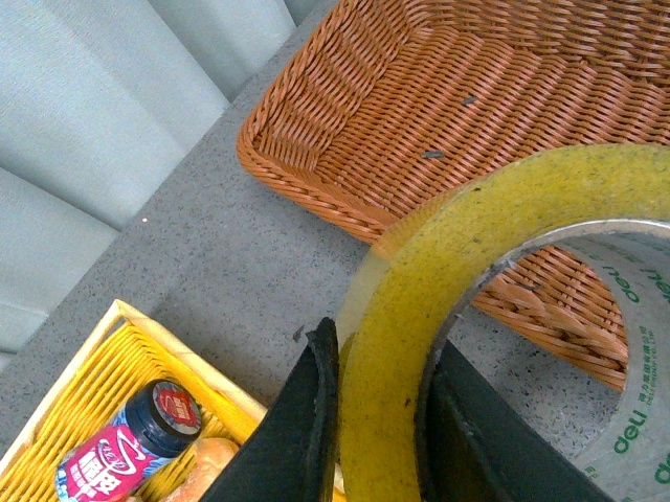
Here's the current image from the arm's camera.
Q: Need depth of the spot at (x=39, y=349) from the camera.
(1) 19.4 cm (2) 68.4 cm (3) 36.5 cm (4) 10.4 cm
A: 3
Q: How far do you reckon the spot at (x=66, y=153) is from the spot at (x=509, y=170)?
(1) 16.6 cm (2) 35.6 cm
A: 2
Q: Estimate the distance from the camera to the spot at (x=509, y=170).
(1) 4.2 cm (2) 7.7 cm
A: 2
